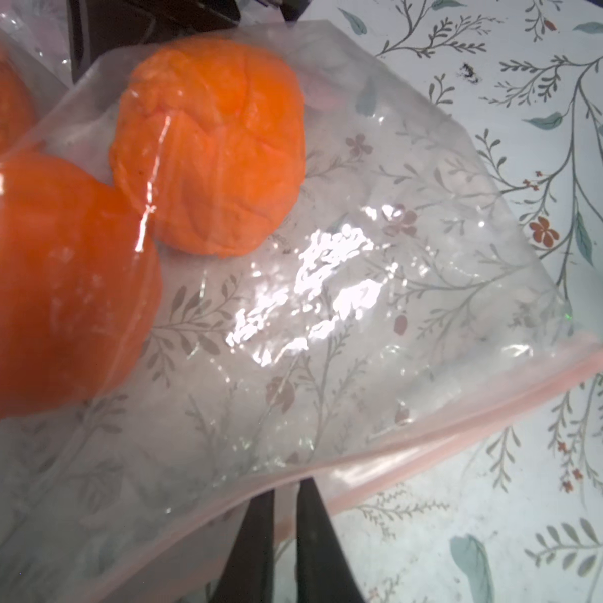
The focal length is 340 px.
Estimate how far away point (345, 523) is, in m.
0.122
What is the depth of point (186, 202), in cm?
9.6
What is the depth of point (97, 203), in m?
0.088
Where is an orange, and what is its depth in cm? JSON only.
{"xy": [208, 143], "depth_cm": 9.2}
